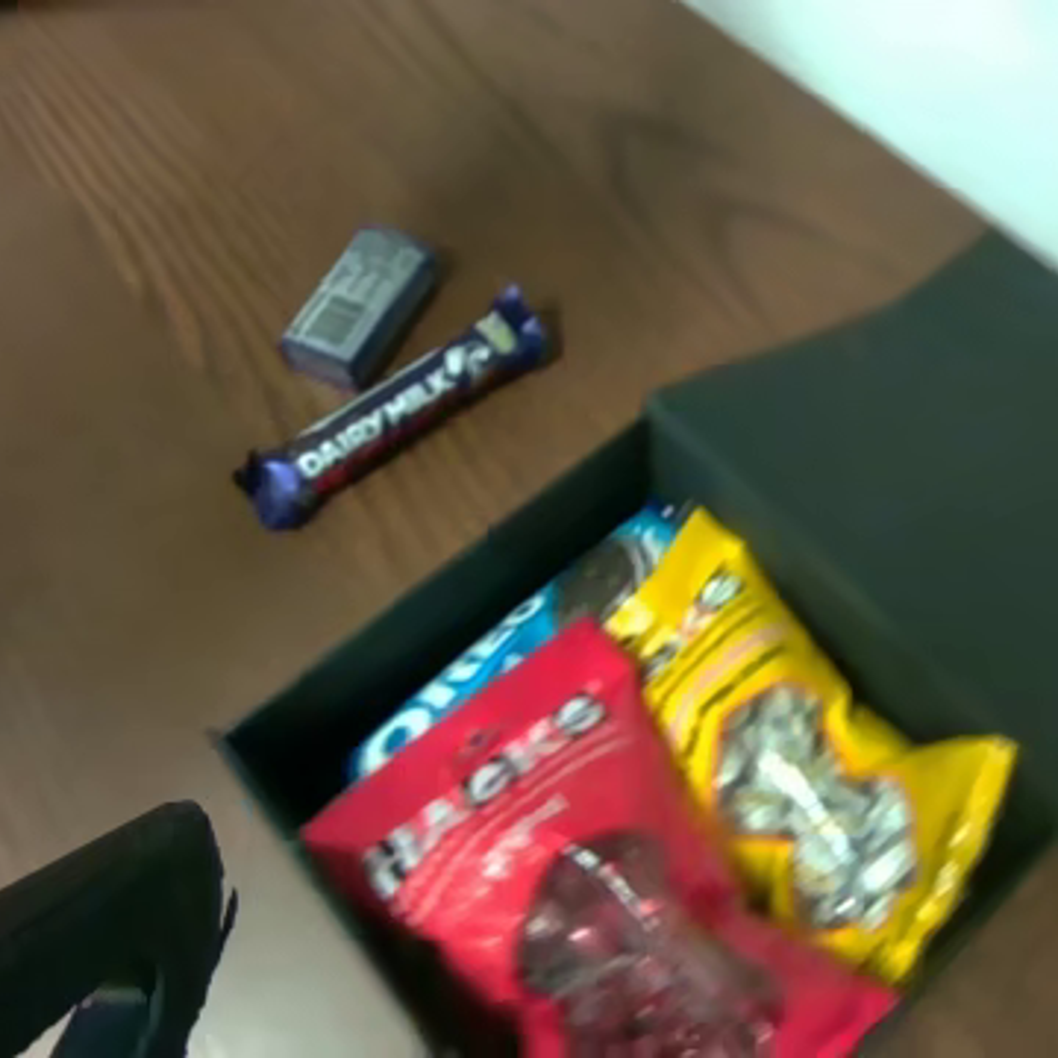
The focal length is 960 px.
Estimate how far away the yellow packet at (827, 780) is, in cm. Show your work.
Physical span ≈ 14.1 cm
Opposite edges: (612, 618), (961, 882)
Span in the image = sqrt((961 - 612)^2 + (882 - 618)^2) = 438 px
Distance = focal length * physical span / span in the image = 960 * 14.1 / 438 = 30.9 cm
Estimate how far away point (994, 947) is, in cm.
33.9
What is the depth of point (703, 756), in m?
0.310
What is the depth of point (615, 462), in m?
0.350
